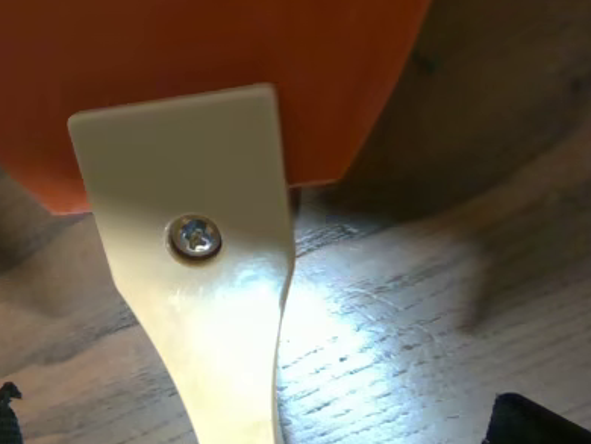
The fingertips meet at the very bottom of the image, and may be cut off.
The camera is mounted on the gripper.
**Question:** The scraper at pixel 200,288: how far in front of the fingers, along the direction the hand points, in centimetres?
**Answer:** 0.6 cm

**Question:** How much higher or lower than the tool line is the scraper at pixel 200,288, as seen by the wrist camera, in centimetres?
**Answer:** up by 2.9 cm

